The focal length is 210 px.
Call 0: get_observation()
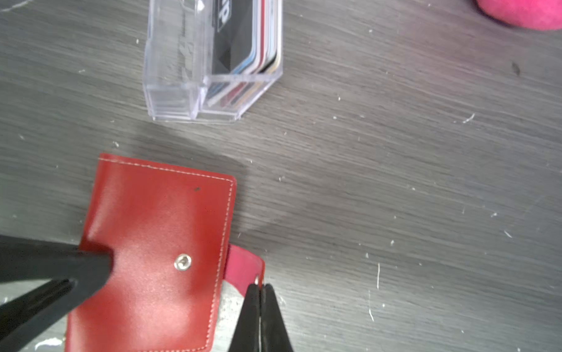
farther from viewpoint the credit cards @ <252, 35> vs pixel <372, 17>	pixel <372, 17>
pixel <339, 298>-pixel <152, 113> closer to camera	pixel <152, 113>
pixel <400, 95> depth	0.17 meters
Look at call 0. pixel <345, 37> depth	0.16 meters
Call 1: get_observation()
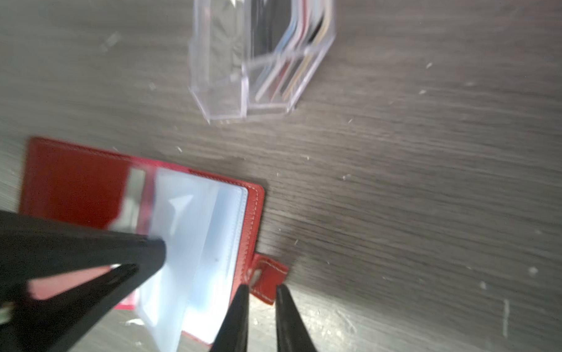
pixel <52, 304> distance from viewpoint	0.08 meters
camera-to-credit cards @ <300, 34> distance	0.07 meters
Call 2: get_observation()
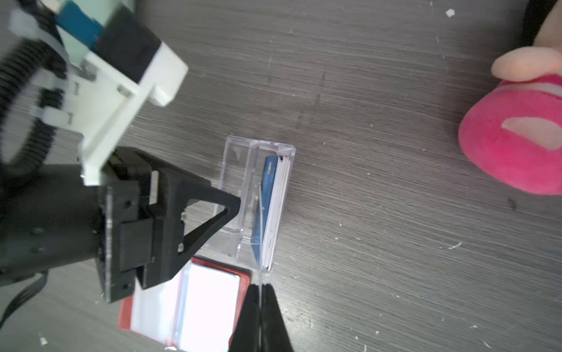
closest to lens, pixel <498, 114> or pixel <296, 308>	pixel <498, 114>
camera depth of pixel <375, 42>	0.22 meters
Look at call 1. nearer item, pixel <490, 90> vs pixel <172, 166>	pixel <490, 90>
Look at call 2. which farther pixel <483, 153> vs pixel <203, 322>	pixel <203, 322>
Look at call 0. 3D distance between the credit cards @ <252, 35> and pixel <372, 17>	0.13 meters
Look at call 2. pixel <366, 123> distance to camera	0.22 meters
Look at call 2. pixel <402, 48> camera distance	0.22 meters
